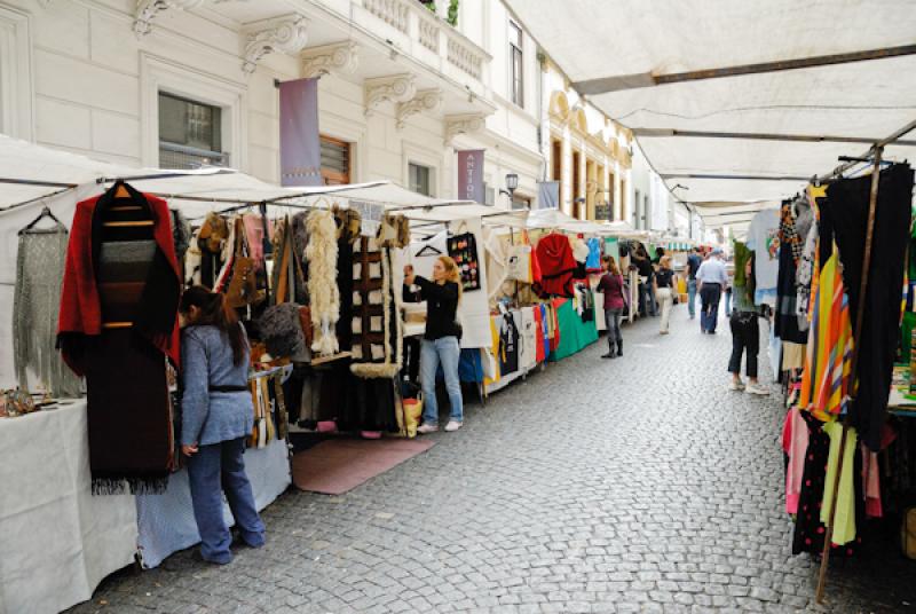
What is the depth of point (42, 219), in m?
4.143
